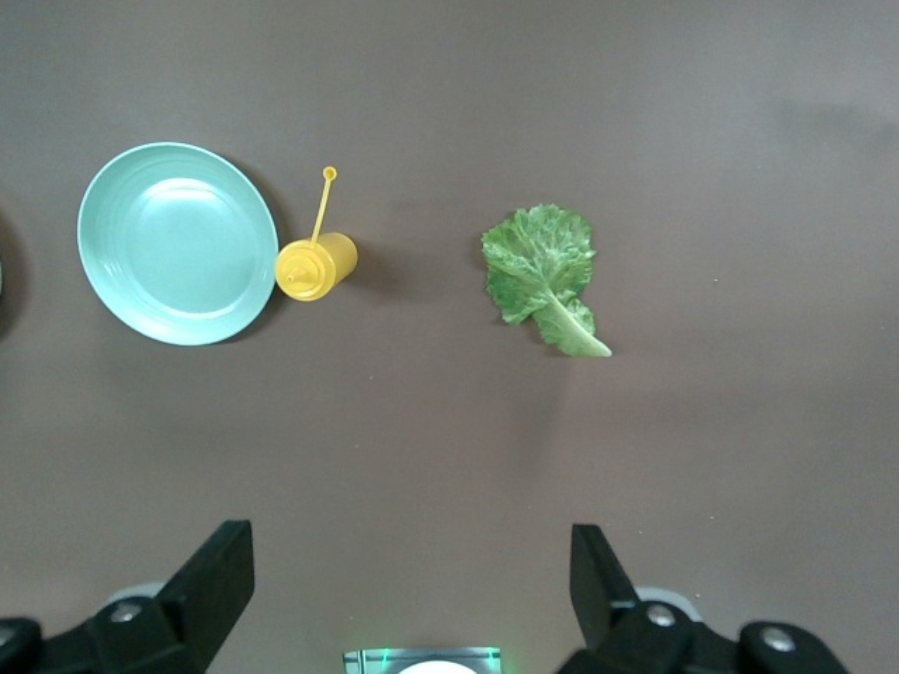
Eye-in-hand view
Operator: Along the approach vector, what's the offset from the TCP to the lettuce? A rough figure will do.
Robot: It's 40 cm.
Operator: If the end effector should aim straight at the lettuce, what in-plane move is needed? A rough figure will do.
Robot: Slide 10 cm to the right and 10 cm up.
